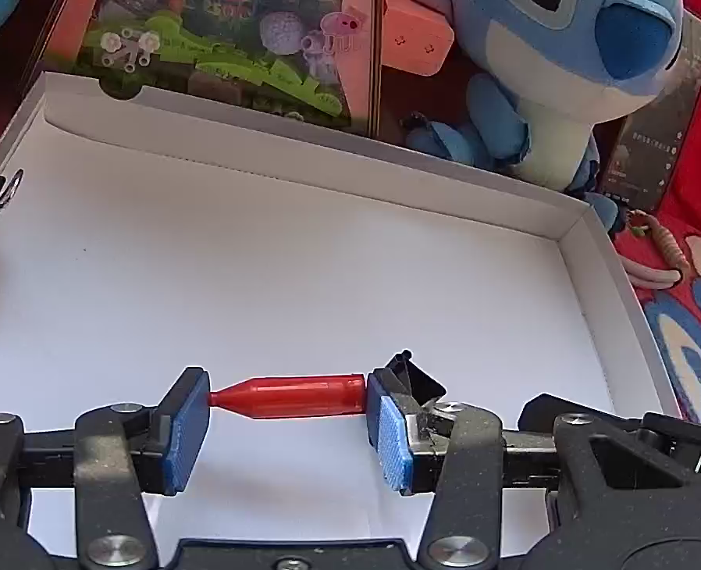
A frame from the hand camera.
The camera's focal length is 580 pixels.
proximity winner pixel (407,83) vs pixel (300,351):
Pixel (300,351).
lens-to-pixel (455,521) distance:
7.0 cm.
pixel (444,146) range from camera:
29.0 cm.
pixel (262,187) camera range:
27.2 cm.
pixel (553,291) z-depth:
30.8 cm.
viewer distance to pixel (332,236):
27.0 cm.
